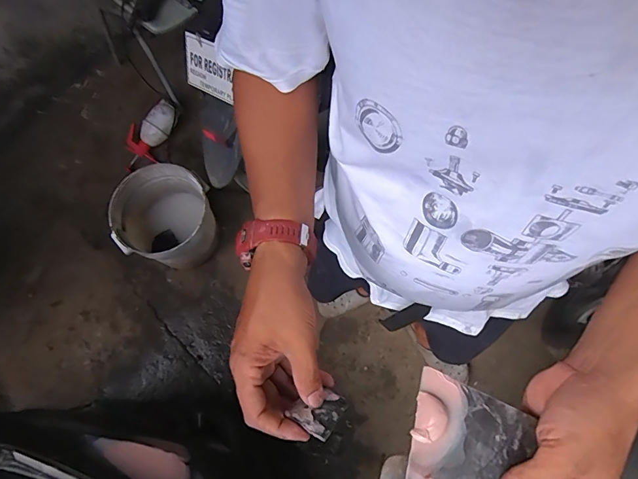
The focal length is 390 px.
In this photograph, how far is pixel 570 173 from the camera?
247 millimetres

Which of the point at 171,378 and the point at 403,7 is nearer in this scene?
the point at 403,7

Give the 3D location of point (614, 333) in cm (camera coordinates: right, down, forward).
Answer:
(22.9, 7.3, 32.4)

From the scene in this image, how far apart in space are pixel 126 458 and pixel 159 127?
125.4cm

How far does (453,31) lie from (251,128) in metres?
0.213

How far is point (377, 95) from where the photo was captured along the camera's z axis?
27.1 centimetres

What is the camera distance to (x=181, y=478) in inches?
24.97

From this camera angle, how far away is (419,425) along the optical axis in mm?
320

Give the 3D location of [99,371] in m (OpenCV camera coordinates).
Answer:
(-0.794, 0.474, 1.352)

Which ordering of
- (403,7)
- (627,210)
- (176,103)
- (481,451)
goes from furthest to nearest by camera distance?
(176,103)
(481,451)
(627,210)
(403,7)

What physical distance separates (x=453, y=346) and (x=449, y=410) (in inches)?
23.17

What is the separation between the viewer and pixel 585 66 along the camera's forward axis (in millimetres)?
198

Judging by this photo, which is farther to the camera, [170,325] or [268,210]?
[170,325]

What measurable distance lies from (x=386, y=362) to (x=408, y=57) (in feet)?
4.193

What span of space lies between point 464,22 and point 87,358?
156.6 centimetres

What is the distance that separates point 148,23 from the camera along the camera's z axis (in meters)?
1.236

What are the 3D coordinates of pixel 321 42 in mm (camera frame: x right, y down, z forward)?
(2, -169, 337)

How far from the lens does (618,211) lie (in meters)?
0.254

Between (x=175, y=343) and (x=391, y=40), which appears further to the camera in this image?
(x=175, y=343)

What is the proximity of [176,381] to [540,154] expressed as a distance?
134.2 centimetres

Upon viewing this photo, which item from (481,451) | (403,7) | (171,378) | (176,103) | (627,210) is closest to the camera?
(403,7)

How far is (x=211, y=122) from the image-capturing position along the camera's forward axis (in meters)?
1.038

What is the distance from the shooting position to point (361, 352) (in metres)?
1.389
